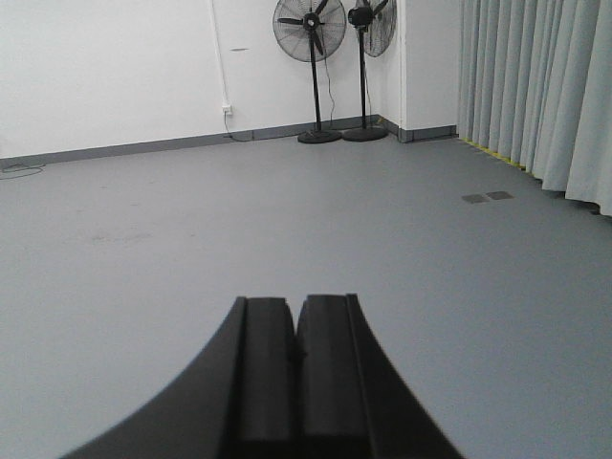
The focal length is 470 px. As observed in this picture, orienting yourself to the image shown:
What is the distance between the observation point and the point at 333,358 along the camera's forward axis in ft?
0.333

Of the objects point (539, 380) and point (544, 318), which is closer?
point (539, 380)

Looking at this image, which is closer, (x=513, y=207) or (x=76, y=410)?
(x=76, y=410)

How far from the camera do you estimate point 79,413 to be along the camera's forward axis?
1356mm

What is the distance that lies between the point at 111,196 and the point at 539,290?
8.564 ft

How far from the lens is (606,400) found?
1.215 m

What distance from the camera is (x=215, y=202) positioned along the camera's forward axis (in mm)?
2882

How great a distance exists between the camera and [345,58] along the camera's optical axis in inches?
161.63

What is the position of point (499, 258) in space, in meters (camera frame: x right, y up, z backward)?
(0.828, -0.198, -1.923)

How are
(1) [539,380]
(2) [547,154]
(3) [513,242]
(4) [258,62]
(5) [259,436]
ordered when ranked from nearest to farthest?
(5) [259,436]
(1) [539,380]
(3) [513,242]
(2) [547,154]
(4) [258,62]

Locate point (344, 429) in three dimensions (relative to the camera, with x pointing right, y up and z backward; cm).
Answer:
(0.9, -3.9, -8.5)

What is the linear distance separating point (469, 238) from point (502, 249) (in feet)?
0.497

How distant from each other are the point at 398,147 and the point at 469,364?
2422 mm

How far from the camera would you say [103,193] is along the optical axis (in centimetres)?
328.0

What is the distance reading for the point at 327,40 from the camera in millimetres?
3988

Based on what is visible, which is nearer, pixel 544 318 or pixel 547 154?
pixel 544 318

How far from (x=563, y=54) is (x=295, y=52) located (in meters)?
2.258

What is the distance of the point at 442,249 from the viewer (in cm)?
205.1

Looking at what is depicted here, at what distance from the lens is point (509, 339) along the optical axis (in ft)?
4.800

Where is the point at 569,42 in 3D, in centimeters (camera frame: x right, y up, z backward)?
(127.1, 77.6, -220.3)

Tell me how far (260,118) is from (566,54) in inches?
101.80

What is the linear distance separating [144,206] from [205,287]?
3.976 ft

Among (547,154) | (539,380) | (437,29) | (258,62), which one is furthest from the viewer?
(258,62)
